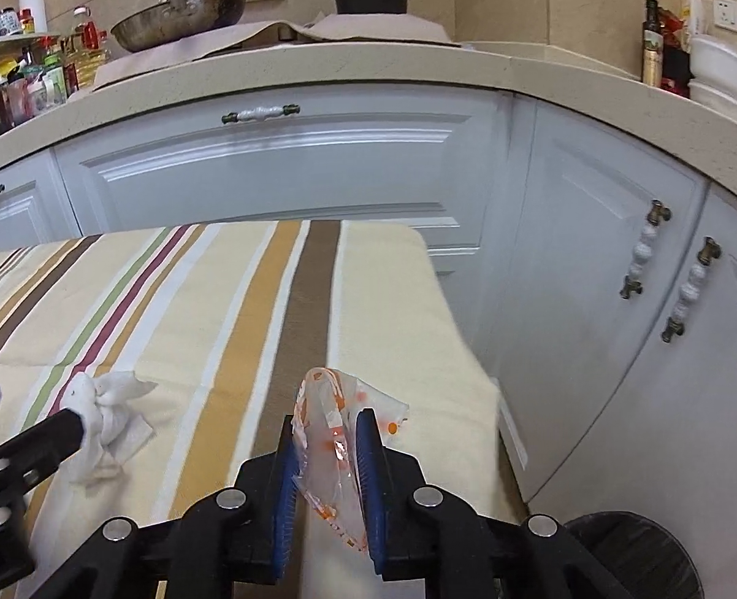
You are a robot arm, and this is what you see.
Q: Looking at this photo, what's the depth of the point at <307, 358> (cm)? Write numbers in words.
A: Twenty-one centimetres
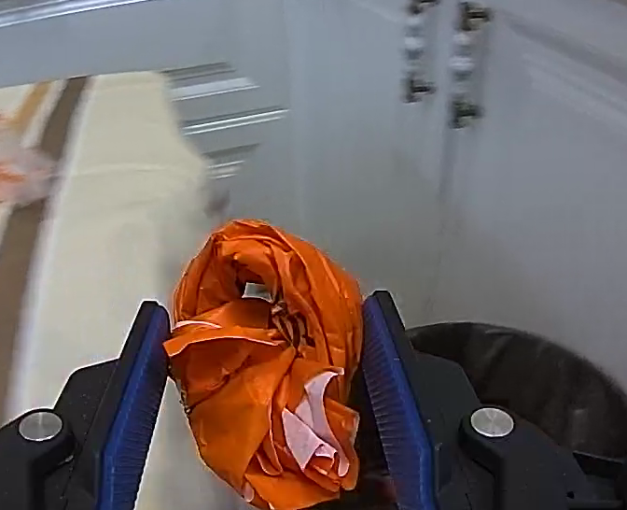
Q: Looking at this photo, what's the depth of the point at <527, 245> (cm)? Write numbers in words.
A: Forty-nine centimetres
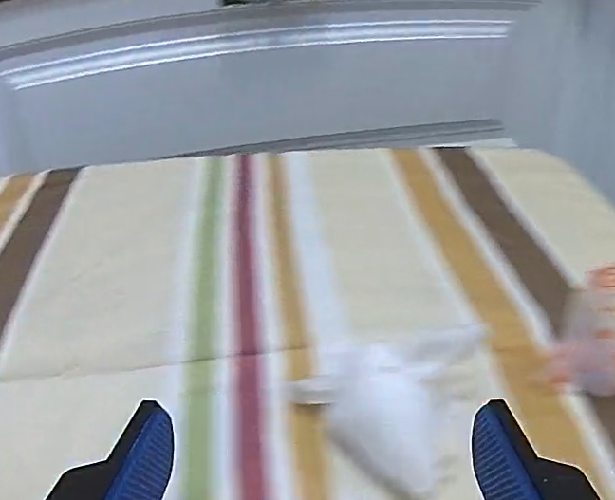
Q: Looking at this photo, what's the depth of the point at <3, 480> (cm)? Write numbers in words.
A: Nineteen centimetres
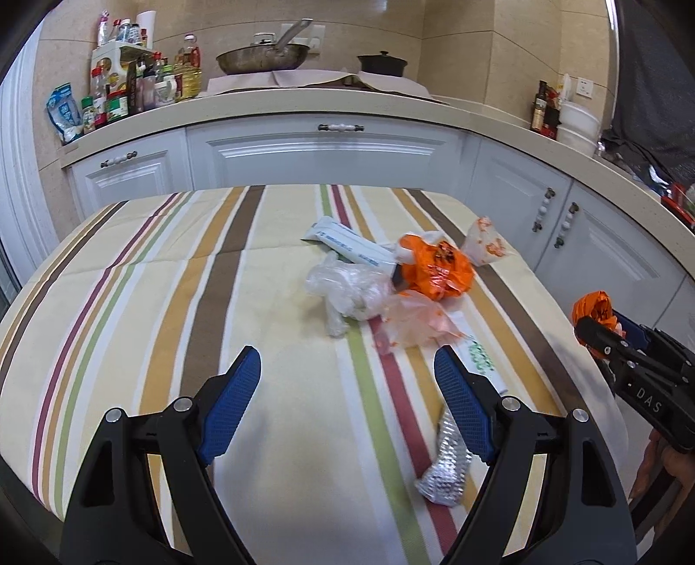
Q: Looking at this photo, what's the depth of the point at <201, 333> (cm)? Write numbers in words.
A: Nineteen centimetres
